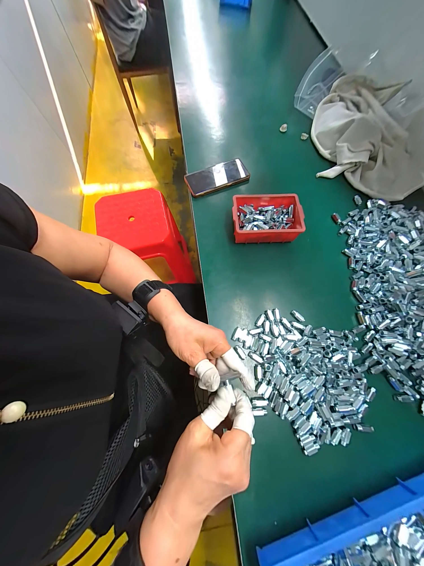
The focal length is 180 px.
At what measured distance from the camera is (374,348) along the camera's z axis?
1.143 feet

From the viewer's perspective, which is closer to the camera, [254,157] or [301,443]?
[301,443]

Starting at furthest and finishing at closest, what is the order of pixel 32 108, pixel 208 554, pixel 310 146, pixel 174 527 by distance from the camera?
pixel 32 108
pixel 208 554
pixel 310 146
pixel 174 527

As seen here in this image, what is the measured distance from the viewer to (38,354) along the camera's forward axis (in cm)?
13.6

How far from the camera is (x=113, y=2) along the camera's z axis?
1.018 meters

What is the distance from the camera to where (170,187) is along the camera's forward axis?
149.2 centimetres

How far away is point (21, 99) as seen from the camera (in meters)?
1.090

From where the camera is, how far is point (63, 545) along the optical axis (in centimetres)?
19.0

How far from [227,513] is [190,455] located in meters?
1.196

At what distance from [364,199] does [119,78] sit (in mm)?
1882

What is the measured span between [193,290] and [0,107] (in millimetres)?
1775

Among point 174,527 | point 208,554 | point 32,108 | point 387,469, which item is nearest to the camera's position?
point 174,527

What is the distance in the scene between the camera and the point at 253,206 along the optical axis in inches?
16.44

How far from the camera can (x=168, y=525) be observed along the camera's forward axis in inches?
6.26

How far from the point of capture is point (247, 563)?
0.256 m

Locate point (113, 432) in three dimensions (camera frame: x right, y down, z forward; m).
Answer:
(-0.130, 0.196, 0.235)

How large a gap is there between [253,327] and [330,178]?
0.469 meters

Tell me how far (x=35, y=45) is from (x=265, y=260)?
214.2 cm

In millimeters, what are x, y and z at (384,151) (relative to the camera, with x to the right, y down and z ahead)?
(447, -340, 462)

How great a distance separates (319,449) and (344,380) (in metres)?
0.120

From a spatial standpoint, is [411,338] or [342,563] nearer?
[342,563]

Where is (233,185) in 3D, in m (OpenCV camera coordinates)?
(0.056, -0.257, 0.473)
